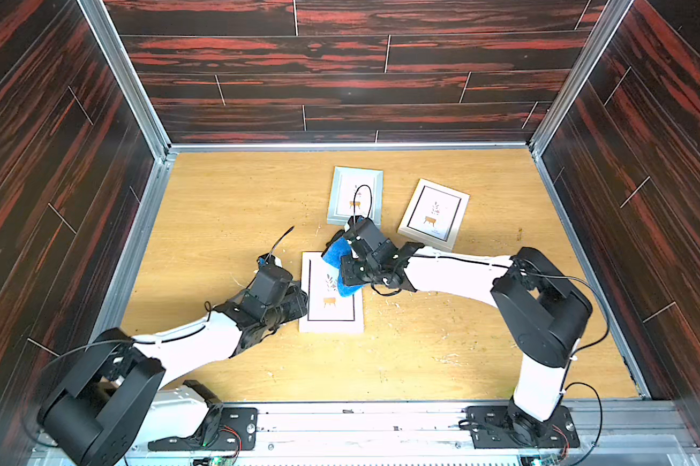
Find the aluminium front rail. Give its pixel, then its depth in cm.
(313, 436), 75.1 cm
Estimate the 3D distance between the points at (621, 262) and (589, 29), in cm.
56.7
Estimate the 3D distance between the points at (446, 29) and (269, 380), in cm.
88.6
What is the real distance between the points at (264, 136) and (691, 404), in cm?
116.4
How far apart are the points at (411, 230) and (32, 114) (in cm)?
85.0
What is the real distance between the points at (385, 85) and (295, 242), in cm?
48.9
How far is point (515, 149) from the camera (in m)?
1.228
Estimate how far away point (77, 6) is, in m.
0.873
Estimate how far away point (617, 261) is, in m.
0.924
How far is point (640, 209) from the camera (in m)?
0.845
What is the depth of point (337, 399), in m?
0.796
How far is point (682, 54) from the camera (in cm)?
74.2
